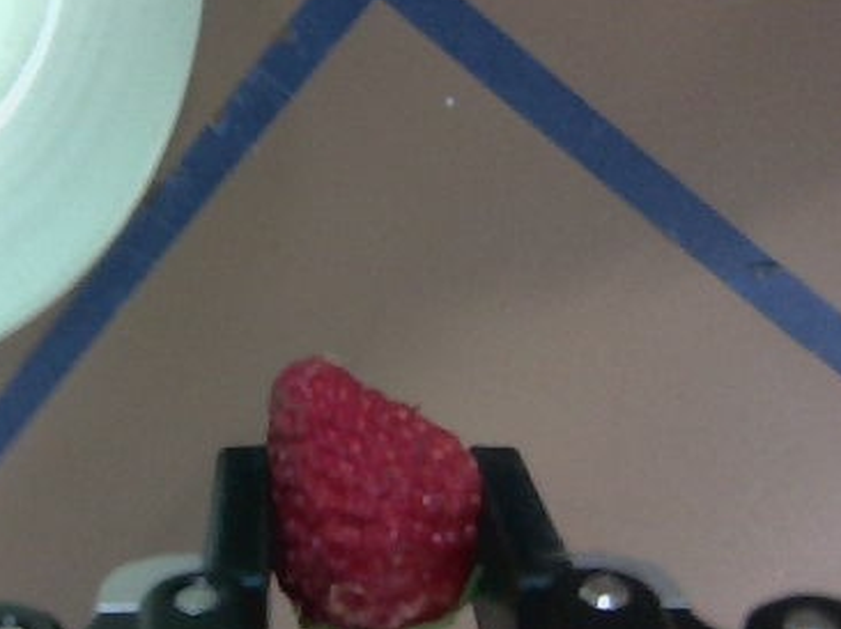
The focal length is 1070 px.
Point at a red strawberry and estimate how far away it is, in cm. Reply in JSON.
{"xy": [375, 487], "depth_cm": 13.3}
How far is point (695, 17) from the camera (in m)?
0.195
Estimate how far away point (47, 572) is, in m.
0.281
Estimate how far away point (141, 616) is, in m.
0.109
